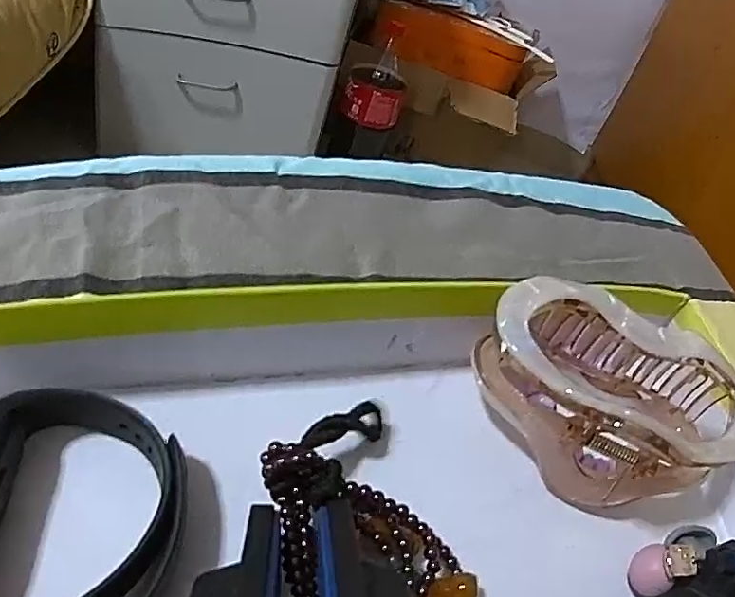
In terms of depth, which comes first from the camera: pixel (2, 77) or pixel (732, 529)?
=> Pixel (732, 529)
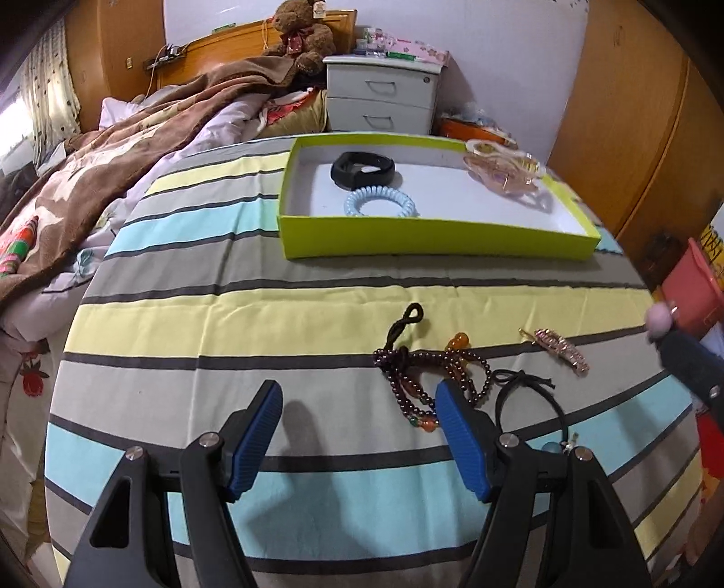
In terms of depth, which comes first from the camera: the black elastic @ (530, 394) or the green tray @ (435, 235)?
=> The black elastic
